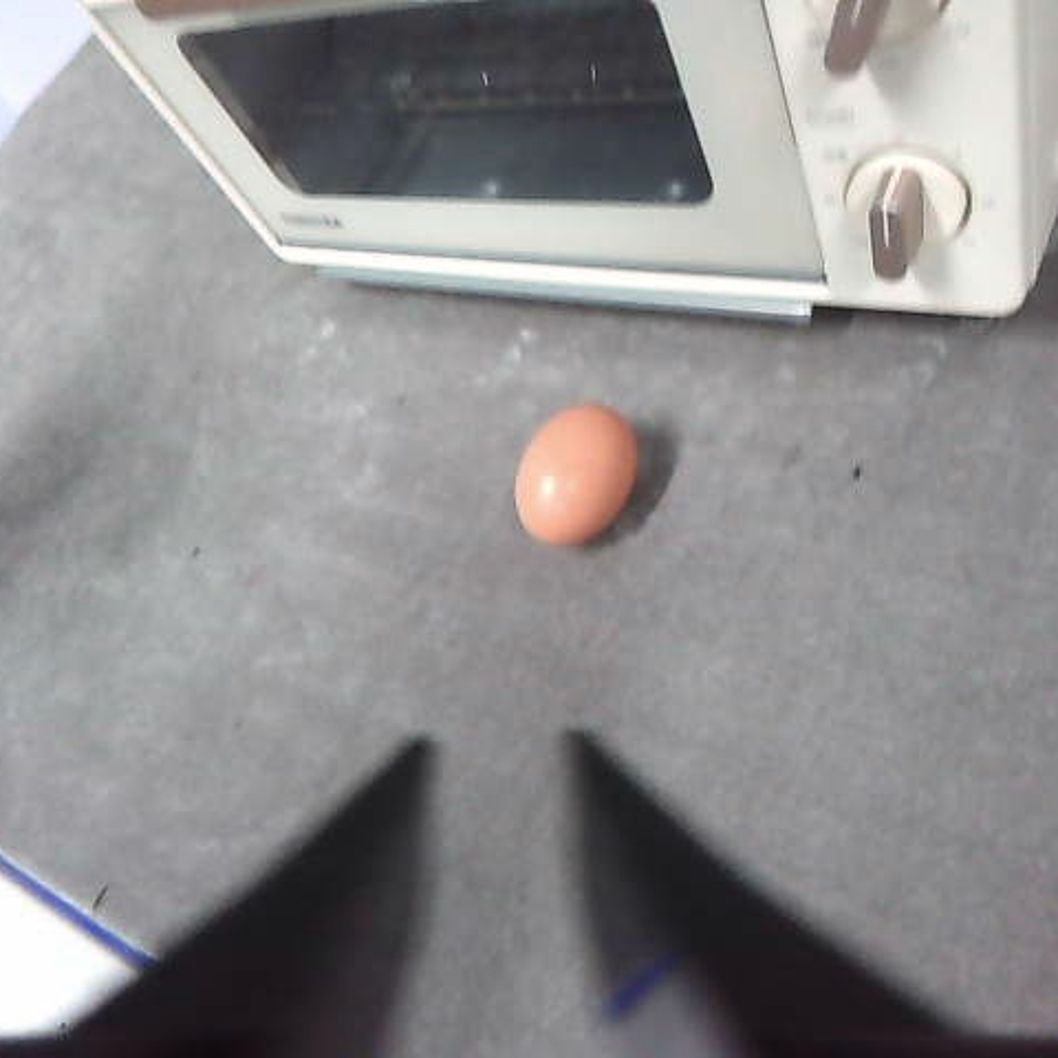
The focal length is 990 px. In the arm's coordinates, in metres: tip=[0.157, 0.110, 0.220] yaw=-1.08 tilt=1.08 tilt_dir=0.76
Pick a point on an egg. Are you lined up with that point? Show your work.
Egg: pixel (574, 472)
Where the gripper would land if lowered straight down: (827, 1049)
Gap right in the picture ≈ -0.047 m
Gap up in the picture ≈ 0.184 m
Picture right, in the arm's axes = (cos(yaw), sin(yaw)) = (cos(-1.08), sin(-1.08)) = (0.471, -0.882)
Picture up, in the arm's axes = (-sin(yaw), cos(yaw)) = (0.882, 0.471)
Move = gap right × picture right + gap up × picture up = -0.047 × (0.471, -0.882) + 0.184 × (0.882, 0.471) = (0.140, 0.128) m
Target = tip + move = (0.157, 0.110) + (0.140, 0.128) = (0.297, 0.238) m
Length of the move = √(0.140² + 0.128²) = 0.190 m
Lined up (within 0.02 m)? 0.190 ≥ 0.02, so no
